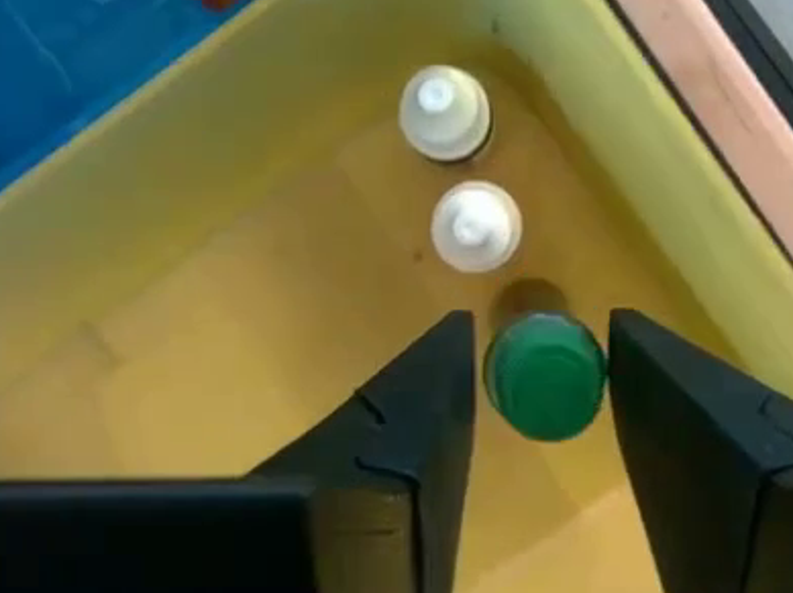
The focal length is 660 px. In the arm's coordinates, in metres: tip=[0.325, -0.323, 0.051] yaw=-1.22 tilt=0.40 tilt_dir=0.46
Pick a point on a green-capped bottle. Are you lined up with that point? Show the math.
Green-capped bottle: at (545, 378)
Going straight down, the gripper lands at: (553, 344)
Error right in the picture ≈ -0.002 m
Error up in the picture ≈ -0.002 m
Picture right, in the arm's axes = (cos(yaw), sin(yaw)) = (cos(-1.22), sin(-1.22)) = (0.344, -0.939)
Picture up, in the arm's axes = (-sin(yaw), cos(yaw)) = (0.939, 0.344)
Move = error right × picture right + error up × picture up = -0.002 × (0.344, -0.939) + (-0.002) × (0.939, 0.344) = (-0.003, 0.001) m
Goal = tip + move = (0.325, -0.323) + (-0.003, 0.001) = (0.322, -0.322) m
Length of the move = √((-0.003)² + 0.001²) = 0.003 m
Lined up (within 0.02 m)? 0.003 < 0.02, so yes
